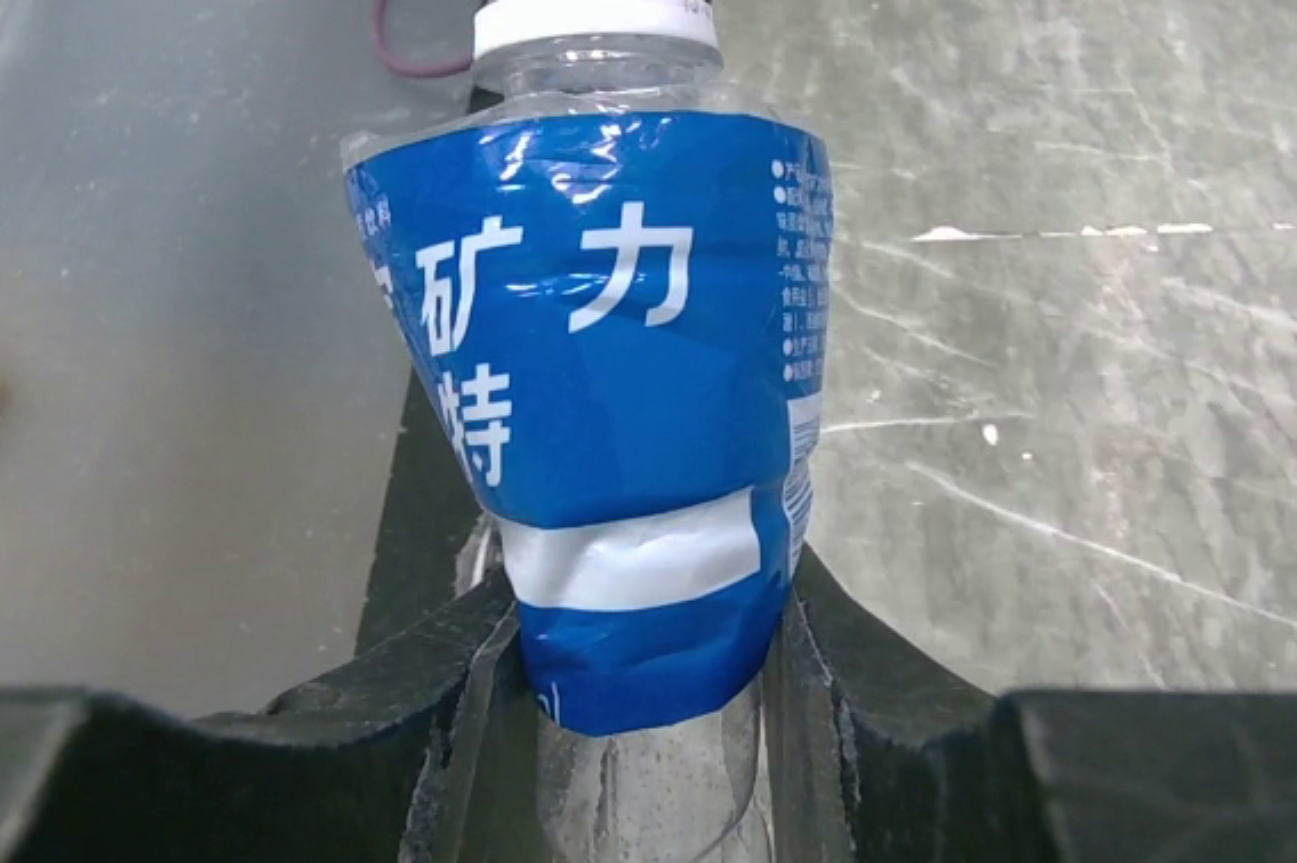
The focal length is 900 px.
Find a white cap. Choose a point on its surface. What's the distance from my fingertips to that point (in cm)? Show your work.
Where the fingertips would meet: at (669, 543), depth ~ 14.9 cm
White cap: at (597, 7), depth ~ 10.2 cm
Ahead = object depth - fingertip depth = 10.2 - 14.9 = -4.7 cm
Right of the fingertips ~ -0.7 cm
Down from the fingertips ~ -6.7 cm
Total distance = sqrt(ahead**2 + right**2 + down**2) = sqrt((-4.7)**2 + (-0.7)**2 + (-6.7)**2) = 8.2 cm
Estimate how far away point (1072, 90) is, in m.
0.37
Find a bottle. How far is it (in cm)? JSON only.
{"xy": [597, 252], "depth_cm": 8.8}
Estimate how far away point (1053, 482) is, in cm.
32.5
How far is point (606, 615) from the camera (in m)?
0.09
